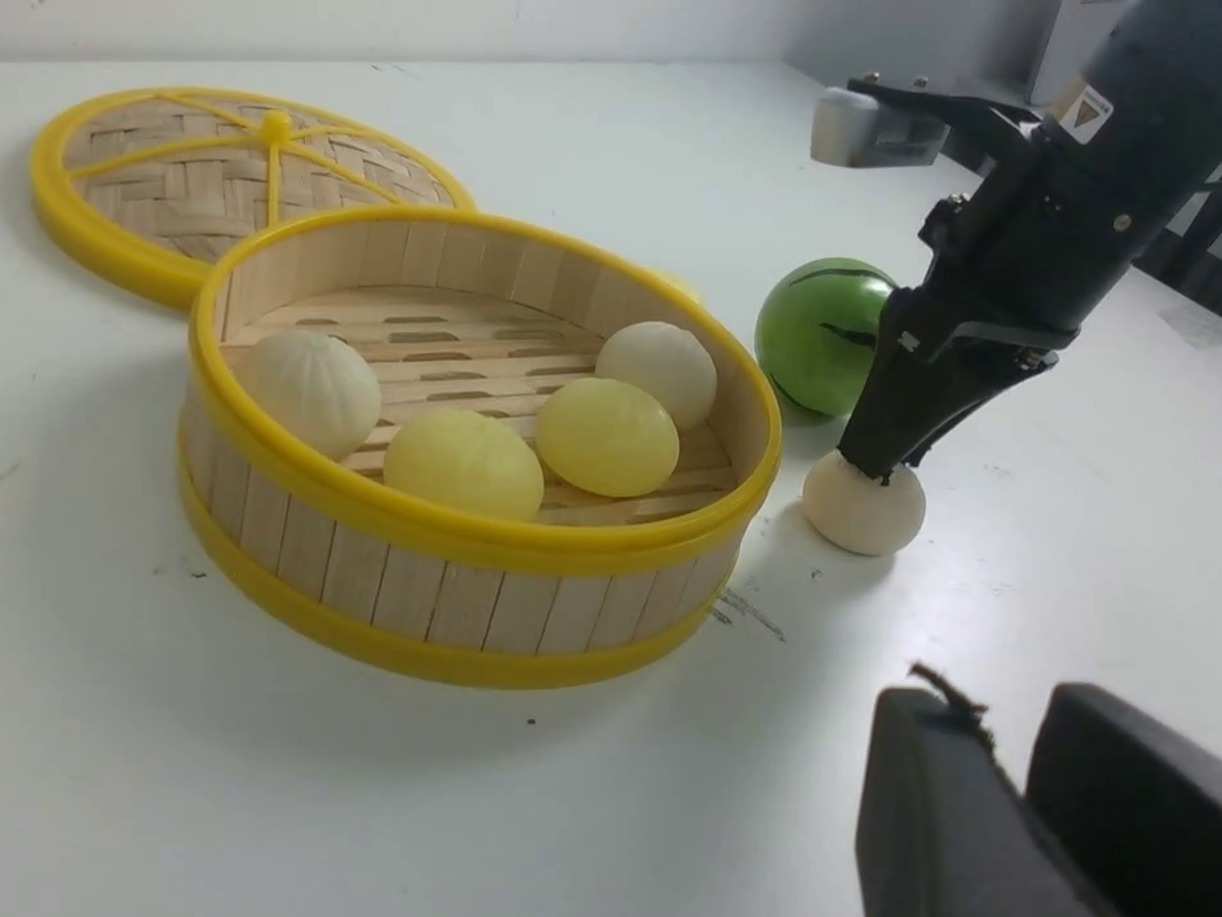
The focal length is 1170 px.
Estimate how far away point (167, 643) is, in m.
0.368
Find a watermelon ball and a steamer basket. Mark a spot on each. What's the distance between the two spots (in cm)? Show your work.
Watermelon ball: at (820, 314), depth ≈ 54.5 cm
Steamer basket: at (475, 302), depth ≈ 53.0 cm
Gap in the image plane ≈ 16.0 cm
Depth gap = 54.5 - 53.0 = 1.5 cm
Straight-line distance = sqrt(gap in the image plane^2 + depth gap^2) = sqrt(16.0^2 + 1.5^2) = 16.1 cm
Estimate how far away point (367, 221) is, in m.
0.496
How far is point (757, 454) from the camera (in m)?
0.439
